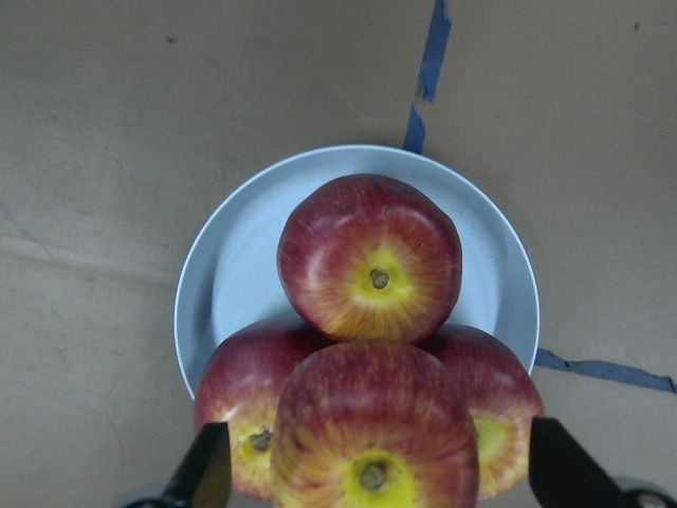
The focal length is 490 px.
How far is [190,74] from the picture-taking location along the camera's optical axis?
24.3 cm

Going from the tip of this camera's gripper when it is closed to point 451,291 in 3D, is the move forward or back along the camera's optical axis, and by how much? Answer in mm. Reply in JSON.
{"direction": "forward", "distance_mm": 35}

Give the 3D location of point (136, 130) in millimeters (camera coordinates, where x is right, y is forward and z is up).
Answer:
(-105, 248, 61)

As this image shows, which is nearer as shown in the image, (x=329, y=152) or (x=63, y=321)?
(x=329, y=152)

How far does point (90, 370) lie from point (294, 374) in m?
0.17

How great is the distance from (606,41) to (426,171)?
112 mm

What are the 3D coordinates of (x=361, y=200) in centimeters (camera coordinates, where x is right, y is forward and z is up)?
(0.6, 18.9, 1.9)

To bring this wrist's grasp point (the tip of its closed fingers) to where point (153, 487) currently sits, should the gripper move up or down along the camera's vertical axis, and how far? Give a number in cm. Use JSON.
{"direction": "down", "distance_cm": 7.7}

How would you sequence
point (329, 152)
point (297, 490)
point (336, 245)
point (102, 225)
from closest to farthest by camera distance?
point (297, 490)
point (336, 245)
point (329, 152)
point (102, 225)

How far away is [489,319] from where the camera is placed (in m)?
0.26

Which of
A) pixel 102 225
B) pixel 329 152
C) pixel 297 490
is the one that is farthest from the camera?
pixel 102 225

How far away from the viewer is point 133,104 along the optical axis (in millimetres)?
245

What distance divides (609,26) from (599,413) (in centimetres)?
20.6

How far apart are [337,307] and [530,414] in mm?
92

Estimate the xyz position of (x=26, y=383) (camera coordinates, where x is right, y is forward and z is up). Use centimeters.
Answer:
(-17.7, 27.1, -7.4)

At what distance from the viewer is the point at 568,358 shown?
27.0 centimetres

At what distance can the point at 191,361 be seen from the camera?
0.25m

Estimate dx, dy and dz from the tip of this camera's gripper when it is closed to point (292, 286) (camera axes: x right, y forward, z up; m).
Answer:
(-0.032, 0.037, 0.046)

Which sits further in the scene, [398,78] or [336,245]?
[398,78]

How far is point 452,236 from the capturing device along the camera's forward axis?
0.643 ft

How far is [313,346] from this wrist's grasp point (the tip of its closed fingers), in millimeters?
65

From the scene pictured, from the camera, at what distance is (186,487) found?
11.1 centimetres

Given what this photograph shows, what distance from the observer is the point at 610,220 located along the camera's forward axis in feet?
0.84

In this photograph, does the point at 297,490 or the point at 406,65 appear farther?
the point at 406,65

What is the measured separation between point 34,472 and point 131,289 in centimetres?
12.7

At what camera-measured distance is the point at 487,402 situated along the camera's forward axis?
0.650ft

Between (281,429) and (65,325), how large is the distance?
0.587 feet
